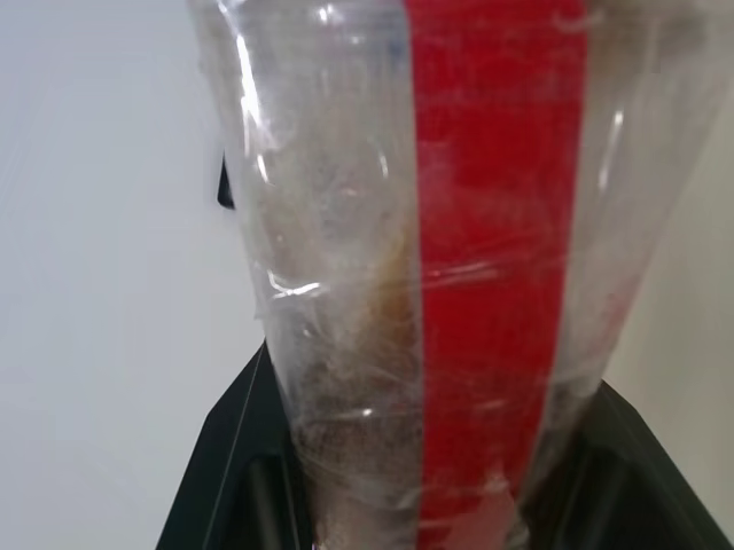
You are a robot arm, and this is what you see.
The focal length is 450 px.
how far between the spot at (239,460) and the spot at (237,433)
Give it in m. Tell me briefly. roughly 0.004 m
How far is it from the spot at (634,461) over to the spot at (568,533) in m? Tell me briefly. 0.016 m
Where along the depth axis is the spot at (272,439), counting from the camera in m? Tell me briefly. I'd estimate 0.062 m.
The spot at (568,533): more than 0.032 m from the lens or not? Yes.
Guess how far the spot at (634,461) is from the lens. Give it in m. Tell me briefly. That's 0.065 m.
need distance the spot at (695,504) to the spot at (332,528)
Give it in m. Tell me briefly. Around 0.051 m, point to point.
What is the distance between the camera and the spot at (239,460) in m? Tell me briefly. It's roughly 0.060 m from the lens.
